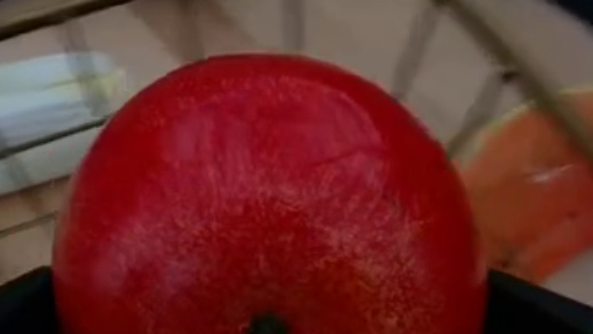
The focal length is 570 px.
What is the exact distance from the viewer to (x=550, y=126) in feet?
0.785

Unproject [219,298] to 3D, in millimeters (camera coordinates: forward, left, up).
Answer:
(77, 11, -18)

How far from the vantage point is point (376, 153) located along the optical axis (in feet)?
0.275

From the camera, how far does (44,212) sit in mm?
255

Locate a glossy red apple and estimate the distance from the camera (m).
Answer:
[265, 273], 0.077 m

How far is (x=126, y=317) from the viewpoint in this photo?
7.8 centimetres

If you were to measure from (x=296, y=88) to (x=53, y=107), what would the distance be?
190 millimetres

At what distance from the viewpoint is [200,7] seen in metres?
0.345

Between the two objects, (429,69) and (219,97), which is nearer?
(219,97)

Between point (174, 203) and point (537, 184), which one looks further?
point (537, 184)

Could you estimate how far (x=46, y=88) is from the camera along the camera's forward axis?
0.801ft

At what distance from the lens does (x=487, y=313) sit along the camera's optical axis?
0.105 m

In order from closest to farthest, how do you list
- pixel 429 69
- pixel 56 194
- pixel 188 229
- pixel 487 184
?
pixel 188 229 < pixel 487 184 < pixel 56 194 < pixel 429 69

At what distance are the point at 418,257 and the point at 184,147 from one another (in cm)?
3.7

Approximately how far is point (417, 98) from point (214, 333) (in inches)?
9.62

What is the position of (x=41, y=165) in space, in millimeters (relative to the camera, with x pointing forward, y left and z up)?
(253, 120, 1)

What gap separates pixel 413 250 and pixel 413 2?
29.2cm

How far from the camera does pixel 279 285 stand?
7.8cm
